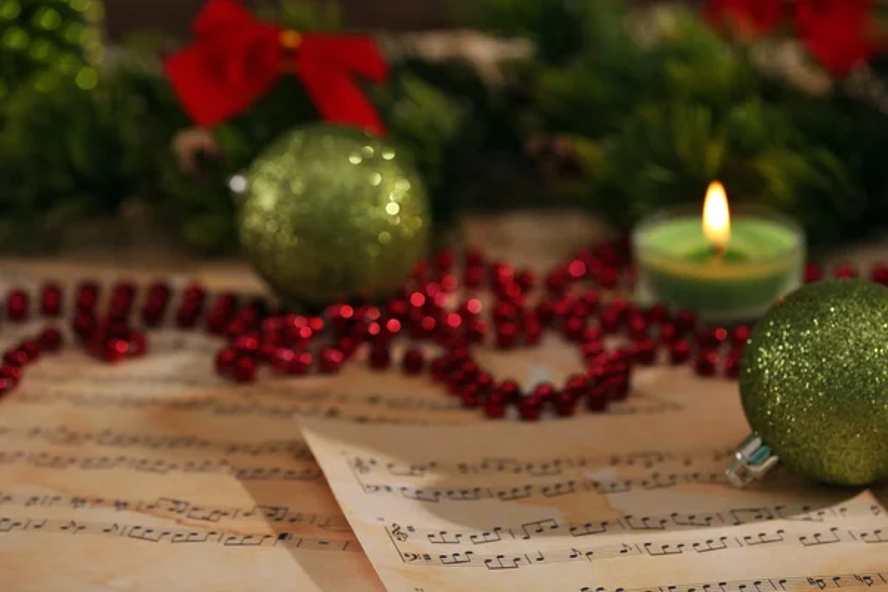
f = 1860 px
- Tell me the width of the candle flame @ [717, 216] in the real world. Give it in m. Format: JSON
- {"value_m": 0.007}
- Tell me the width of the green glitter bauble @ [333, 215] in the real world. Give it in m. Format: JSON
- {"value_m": 0.049}
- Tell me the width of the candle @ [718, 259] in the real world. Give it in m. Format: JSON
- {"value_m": 0.044}
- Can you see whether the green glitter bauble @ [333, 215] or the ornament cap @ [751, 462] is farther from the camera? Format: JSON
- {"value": "green glitter bauble"}
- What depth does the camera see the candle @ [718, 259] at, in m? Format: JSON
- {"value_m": 0.492}
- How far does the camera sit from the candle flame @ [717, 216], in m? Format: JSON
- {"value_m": 0.490}
